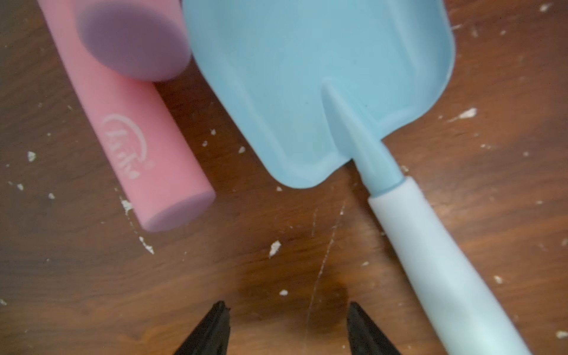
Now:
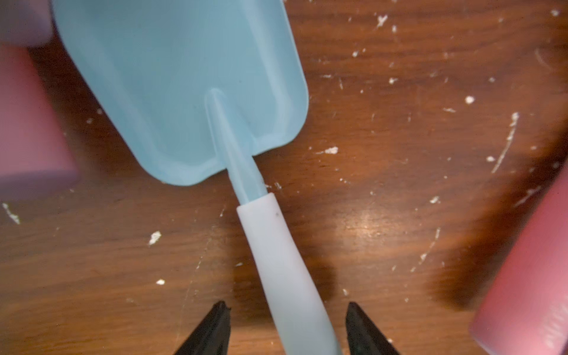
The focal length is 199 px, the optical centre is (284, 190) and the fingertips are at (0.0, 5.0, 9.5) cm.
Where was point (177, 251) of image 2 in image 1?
[298, 259]
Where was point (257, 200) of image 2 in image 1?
[396, 187]
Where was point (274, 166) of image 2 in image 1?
[399, 146]
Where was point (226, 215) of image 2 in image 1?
[347, 212]
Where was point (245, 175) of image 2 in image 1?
[378, 161]
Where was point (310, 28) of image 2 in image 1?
out of view
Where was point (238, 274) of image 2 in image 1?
[364, 275]
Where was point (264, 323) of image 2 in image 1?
[397, 326]
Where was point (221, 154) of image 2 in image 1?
[342, 146]
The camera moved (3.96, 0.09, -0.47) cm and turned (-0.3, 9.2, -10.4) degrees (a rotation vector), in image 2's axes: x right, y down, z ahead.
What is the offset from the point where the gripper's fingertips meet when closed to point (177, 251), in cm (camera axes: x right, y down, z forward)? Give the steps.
In image 1: (298, 259)
Lens distortion: small
With the camera's turn undone = (298, 259) rotated by (0.3, -9.2, 10.4) degrees = (253, 257)
Shift in x = 253 − 177 = 76 px
Pixels from centre = 253 − 284 = -31 px
Depth = (focal length × move right − pixels from centre × move ahead) / shift = (199 × 3.96 − (-31) × (-0.47)) / 76 = (788.04 − 14.57) / 76 = 773.47 / 76 = 10.2 cm
Right of the camera ≈ -5.5 cm
Down from the camera ≈ 2.9 cm
From the fingertips = (right, down, depth) − fingertips = (-5.5, 2.9, 10.2) − (0.0, 5.0, 9.5) = (-5.5, -2.1, 0.7) cm
Between the fingers? no
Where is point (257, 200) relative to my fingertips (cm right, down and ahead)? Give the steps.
In image 1: (396, 187)
Lens distortion: small
With the camera's turn undone = (396, 187) rotated by (0.3, -9.2, 10.4) degrees = (356, 202)
Shift in x = 356 − 257 = 99 px
Pixels from centre = 356 − 284 = 72 px
Depth = (focal length × move right − pixels from centre × move ahead) / shift = (199 × 3.96 − 72 × (-0.47)) / 99 = (788.04 − (-33.84)) / 99 = 821.88 / 99 = 8.3 cm
Right of the camera = (x − centre x) × depth / focal length = (257 − 284) × 8.3 / 199 = -1.1 cm
Down from the camera = (y − centre y) × depth / focal length = (200 − 190) × 8.3 / 199 = 0.4 cm
From the fingertips = (right, down, depth) − fingertips = (-1.1, 0.4, 8.3) − (0.0, 5.0, 9.5) = (-1.1, -4.6, -1.2) cm
Between the fingers? no
